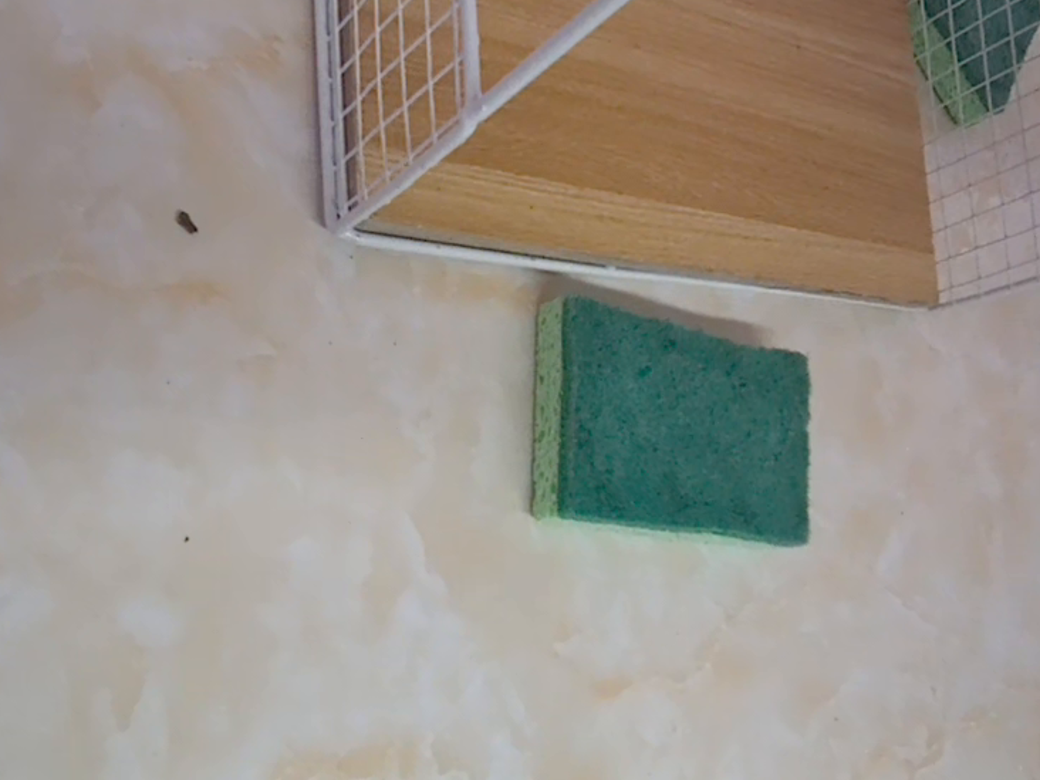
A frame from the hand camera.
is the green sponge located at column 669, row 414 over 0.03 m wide yep
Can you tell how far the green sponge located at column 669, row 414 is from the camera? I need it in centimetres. 32.7
